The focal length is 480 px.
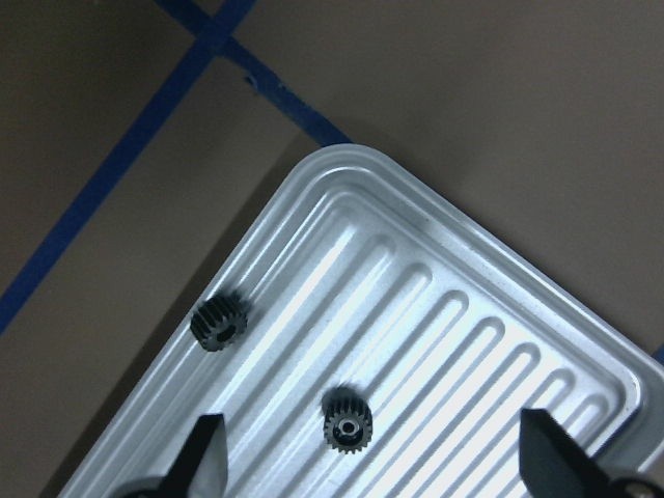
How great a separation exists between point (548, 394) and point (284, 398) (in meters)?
0.12

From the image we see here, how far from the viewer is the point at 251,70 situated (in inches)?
7.74

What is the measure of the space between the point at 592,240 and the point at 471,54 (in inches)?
3.68

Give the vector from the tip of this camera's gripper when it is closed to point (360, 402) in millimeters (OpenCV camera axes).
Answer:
(-1, 10, 54)

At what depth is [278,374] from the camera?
214mm

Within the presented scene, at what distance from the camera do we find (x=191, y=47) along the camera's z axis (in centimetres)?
19.6

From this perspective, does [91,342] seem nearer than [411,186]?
No

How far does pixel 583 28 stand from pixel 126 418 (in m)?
0.25

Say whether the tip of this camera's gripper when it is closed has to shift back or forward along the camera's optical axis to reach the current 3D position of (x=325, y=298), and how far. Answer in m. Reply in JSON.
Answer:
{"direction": "forward", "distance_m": 0.049}

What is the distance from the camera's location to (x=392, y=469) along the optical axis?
221 mm

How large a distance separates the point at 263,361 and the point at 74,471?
0.357 ft

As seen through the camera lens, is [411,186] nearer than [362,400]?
Yes

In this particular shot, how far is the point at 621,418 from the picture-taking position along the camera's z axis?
0.21 meters

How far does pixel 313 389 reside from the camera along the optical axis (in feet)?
0.71

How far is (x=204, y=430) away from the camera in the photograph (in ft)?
0.43

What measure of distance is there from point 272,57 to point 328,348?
0.12 m

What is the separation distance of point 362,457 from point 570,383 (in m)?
0.10

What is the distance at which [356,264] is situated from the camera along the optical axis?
0.21 metres

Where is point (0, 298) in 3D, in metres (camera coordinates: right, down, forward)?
(-0.152, 0.024, 0.214)

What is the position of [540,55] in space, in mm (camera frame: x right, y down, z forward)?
(82, -77, 193)

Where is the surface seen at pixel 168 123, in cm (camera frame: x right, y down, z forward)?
(-7.1, -5.1, 20.1)

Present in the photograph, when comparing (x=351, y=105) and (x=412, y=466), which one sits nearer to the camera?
(x=351, y=105)

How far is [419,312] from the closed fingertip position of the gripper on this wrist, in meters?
0.06

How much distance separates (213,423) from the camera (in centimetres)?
13.7

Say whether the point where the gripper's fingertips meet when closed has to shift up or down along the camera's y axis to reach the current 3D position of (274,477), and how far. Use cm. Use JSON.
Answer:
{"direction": "down", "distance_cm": 4.8}
